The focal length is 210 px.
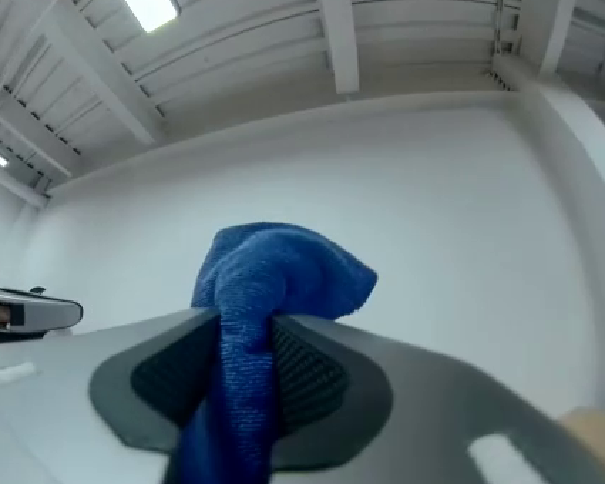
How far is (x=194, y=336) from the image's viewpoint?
0.263ft

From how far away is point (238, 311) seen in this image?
0.330 feet

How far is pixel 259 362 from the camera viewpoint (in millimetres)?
101

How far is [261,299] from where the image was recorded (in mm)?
105

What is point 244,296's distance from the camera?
0.337ft

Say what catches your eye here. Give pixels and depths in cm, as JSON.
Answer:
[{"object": "cloth", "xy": [271, 283], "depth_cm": 10.8}]

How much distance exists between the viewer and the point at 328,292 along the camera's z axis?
133mm

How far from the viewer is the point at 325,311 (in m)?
0.14

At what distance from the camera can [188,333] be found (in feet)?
0.25
